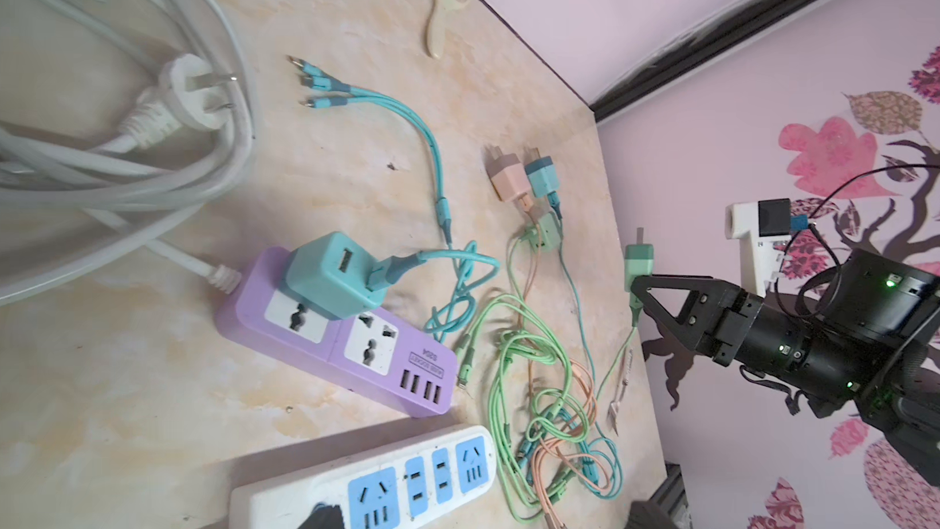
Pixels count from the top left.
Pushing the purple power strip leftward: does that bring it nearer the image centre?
no
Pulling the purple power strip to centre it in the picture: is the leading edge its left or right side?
right
